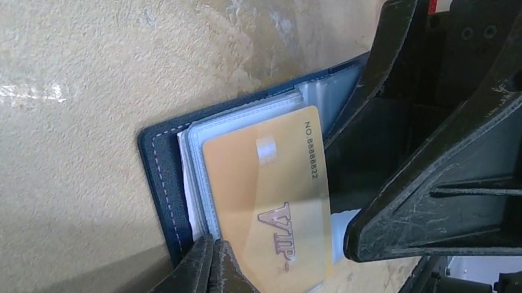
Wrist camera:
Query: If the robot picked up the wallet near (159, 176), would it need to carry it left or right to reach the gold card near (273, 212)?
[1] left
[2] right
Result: [2]
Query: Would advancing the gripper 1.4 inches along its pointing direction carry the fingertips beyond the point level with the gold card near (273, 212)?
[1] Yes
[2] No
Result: [1]
